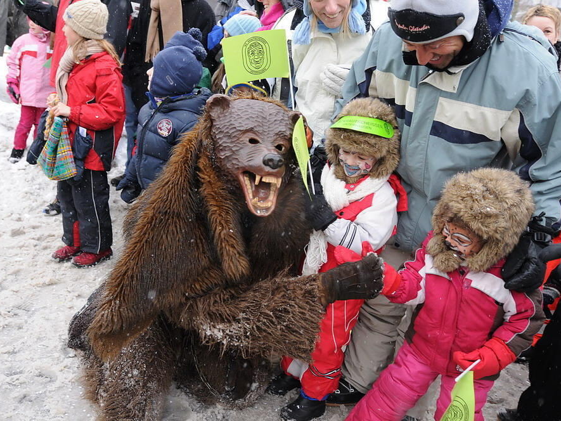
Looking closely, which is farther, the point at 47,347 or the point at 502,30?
the point at 47,347

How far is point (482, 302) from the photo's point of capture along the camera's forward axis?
7.30ft

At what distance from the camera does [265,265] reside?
7.17ft

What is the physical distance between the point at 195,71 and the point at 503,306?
2.51 metres

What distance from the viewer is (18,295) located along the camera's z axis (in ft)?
11.7

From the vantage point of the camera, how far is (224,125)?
6.49 feet

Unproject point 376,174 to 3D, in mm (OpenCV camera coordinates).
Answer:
(490, -186, 2433)

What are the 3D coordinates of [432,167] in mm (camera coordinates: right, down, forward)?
(745, -213, 2339)

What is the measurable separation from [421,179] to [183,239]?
1.23m

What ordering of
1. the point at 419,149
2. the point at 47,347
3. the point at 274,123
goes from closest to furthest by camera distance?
the point at 274,123, the point at 419,149, the point at 47,347

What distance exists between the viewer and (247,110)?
2.01 m

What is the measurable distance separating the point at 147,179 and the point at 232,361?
1.64m

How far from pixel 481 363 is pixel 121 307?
62.1 inches

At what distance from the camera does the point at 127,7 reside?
4.84m

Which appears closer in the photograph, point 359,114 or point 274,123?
point 274,123

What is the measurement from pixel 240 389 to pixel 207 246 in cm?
94

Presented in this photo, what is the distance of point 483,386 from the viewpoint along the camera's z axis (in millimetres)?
2302

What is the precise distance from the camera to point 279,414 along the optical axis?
2.68 metres

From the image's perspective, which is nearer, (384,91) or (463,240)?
(463,240)

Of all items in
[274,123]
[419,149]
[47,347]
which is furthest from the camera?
[47,347]

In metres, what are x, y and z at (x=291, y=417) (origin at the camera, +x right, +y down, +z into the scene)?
(0.06, 1.13, 2.62)

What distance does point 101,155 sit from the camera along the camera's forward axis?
13.1 ft

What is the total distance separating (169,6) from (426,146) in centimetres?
348
